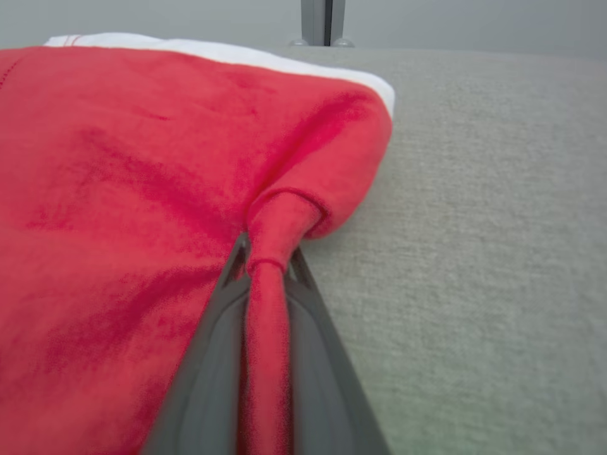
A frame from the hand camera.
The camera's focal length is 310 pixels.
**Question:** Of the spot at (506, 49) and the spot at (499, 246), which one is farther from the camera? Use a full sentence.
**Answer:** In terms of distance to the camera, between the spot at (499, 246) and the spot at (506, 49) the larger belongs to the spot at (506, 49).

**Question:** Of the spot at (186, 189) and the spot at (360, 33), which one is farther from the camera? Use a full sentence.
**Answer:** In terms of distance to the camera, between the spot at (360, 33) and the spot at (186, 189) the larger belongs to the spot at (360, 33).

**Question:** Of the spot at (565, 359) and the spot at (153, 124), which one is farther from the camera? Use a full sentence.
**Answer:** In terms of distance to the camera, between the spot at (153, 124) and the spot at (565, 359) the larger belongs to the spot at (153, 124).

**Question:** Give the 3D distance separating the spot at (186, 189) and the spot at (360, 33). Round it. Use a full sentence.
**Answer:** The actual distance between the spot at (186, 189) and the spot at (360, 33) is close to 46cm.

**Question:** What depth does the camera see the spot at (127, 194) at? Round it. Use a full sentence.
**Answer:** Looking through the camera, the spot at (127, 194) is about 10cm away.

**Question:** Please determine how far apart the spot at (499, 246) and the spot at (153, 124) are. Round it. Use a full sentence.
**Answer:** Measured point to point, the spot at (499, 246) and the spot at (153, 124) are 13cm apart.

